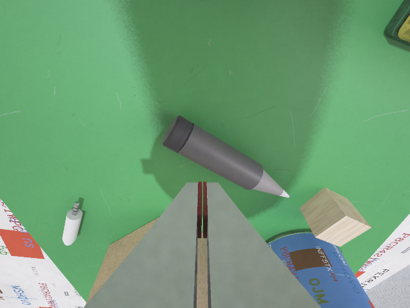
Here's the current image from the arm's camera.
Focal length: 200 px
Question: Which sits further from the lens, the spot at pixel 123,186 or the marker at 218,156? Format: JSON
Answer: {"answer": "spot at pixel 123,186"}

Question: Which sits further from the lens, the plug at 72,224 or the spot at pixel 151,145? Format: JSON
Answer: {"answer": "plug at 72,224"}

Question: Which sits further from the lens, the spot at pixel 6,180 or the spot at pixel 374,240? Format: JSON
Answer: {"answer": "spot at pixel 374,240"}

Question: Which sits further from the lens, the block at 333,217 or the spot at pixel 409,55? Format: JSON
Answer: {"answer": "block at 333,217"}

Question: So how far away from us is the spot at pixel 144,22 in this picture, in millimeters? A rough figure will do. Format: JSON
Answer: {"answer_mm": 84}

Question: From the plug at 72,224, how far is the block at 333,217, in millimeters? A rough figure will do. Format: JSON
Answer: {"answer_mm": 182}

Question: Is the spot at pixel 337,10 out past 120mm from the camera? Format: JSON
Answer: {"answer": false}

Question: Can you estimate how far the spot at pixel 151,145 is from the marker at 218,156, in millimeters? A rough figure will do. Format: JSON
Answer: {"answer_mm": 43}

